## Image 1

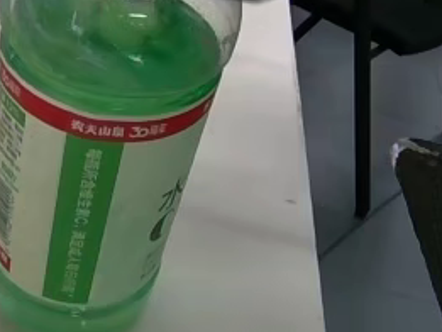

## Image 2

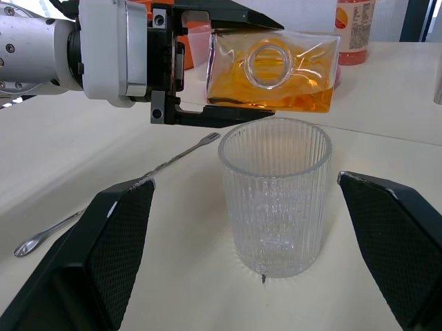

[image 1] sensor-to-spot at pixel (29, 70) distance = 0.158 m
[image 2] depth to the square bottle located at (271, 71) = 0.181 m
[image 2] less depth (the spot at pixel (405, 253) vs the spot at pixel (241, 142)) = the spot at pixel (405, 253)
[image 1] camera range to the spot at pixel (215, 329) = 0.247 m
